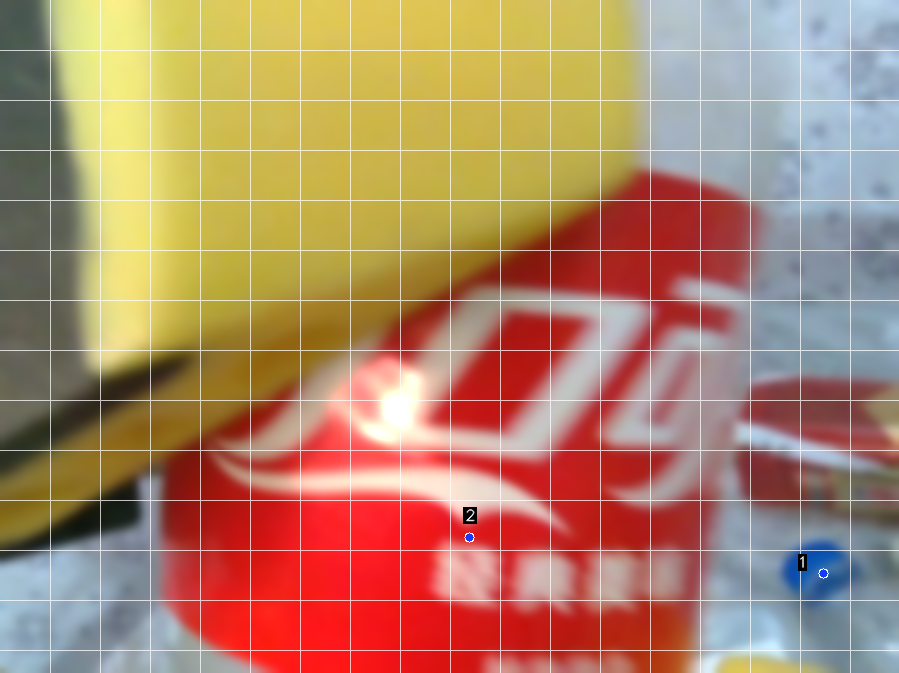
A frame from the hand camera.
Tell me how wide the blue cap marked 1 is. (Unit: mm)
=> 30
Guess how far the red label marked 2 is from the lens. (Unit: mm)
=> 52
